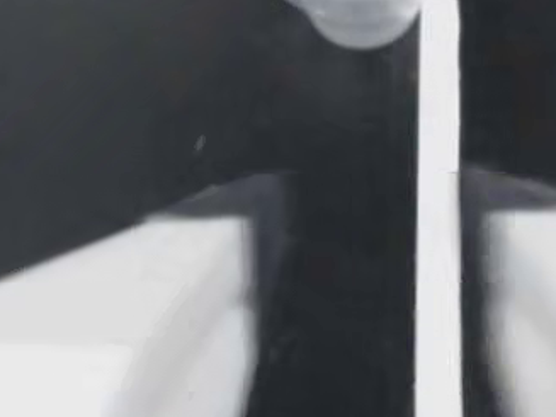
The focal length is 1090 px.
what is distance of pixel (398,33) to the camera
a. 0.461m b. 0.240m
b
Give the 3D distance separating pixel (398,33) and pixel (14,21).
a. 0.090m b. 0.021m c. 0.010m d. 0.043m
a
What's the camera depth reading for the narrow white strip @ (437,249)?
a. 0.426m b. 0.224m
b
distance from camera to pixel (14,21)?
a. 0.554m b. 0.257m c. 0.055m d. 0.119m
b
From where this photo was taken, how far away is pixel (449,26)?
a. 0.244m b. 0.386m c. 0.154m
a
